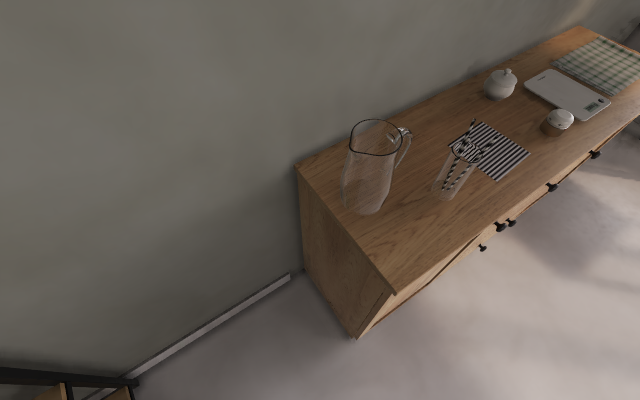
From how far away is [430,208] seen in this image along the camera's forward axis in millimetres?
735

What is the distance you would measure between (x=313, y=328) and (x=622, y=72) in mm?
1531

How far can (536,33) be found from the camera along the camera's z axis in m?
1.09

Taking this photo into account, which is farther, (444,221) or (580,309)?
(580,309)

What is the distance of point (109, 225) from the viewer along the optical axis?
1.982 feet

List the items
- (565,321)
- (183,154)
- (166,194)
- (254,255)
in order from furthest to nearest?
(565,321)
(254,255)
(166,194)
(183,154)

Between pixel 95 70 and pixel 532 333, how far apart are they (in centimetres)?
173.7

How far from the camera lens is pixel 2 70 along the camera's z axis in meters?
0.35

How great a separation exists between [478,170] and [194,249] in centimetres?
81.1

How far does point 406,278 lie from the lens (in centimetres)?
63.7

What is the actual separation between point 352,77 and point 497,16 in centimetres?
52.9

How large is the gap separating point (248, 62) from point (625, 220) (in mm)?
2183

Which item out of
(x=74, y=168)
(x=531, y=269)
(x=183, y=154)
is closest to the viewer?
(x=74, y=168)

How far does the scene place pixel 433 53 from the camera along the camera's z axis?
2.673 feet

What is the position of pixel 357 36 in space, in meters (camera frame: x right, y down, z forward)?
(0.078, -0.341, 0.620)

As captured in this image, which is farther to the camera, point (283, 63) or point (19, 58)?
point (283, 63)

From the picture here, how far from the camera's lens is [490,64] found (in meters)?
1.05

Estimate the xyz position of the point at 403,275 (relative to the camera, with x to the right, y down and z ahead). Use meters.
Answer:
(0.180, 0.163, 0.640)

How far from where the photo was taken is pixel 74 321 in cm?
75.8

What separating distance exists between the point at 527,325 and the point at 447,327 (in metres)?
0.37

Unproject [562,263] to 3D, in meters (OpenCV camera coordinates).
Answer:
(1.234, 0.323, 1.512)

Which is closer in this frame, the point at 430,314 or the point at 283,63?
the point at 283,63

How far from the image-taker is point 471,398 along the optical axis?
119.0cm
